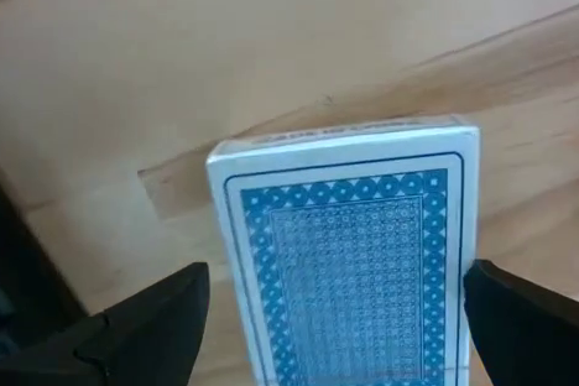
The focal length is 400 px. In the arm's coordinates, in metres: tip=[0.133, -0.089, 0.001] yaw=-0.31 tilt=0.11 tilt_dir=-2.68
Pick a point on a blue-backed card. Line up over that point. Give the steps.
Blue-backed card: at (348, 271)
Where the gripper would land: (336, 276)
Offset right in the image: about 0.003 m
Offset up in the image: about 0.003 m
Image right, in the arm's axes = (cos(yaw), sin(yaw)) = (cos(-0.31), sin(-0.31)) = (0.952, -0.305)
Image up, in the arm's axes = (-sin(yaw), cos(yaw)) = (0.305, 0.952)
Move = offset right * image right + offset up * image up = 0.003 * (0.952, -0.305) + 0.003 * (0.305, 0.952) = (0.004, 0.002) m
New position = tip + move = (0.133, -0.089) + (0.004, 0.002) = (0.137, -0.087) m
Length of the move = sqrt(0.004^2 + 0.002^2) = 0.004 m
Lined up before moving (within 0.02 m)? 0.004 < 0.02, so yes
